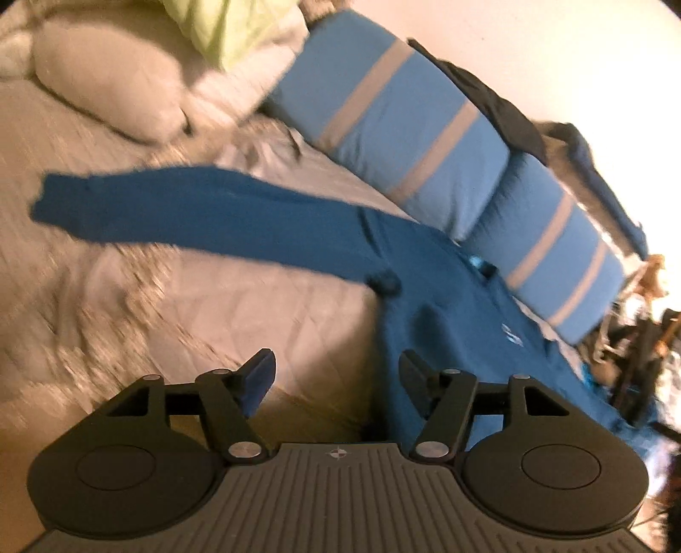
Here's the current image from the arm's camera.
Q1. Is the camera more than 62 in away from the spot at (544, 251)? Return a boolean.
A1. false

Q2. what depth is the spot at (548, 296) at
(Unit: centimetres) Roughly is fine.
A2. 69 cm.

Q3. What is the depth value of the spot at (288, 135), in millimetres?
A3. Roughly 541 mm.

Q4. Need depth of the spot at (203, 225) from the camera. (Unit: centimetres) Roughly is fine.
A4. I'd say 29 cm.

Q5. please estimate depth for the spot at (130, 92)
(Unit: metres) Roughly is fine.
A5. The depth is 0.25 m.

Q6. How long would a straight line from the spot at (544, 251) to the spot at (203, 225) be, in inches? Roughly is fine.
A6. roughly 29 in

